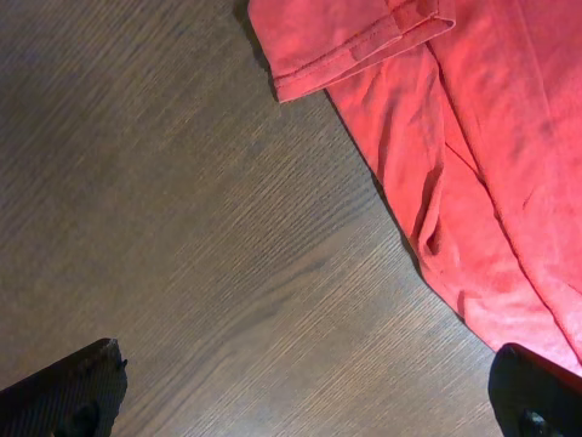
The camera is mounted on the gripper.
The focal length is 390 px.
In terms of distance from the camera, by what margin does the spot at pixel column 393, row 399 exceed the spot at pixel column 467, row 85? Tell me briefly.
56 millimeters, approximately.

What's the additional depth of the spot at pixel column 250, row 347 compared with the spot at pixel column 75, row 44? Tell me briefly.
Around 44 millimeters deeper.

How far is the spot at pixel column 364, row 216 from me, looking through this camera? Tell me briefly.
The spot at pixel column 364, row 216 sits about 277 millimeters away.

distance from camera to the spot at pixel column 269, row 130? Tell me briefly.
Roughly 264 millimeters.

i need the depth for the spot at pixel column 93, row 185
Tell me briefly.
It's about 270 millimeters away.

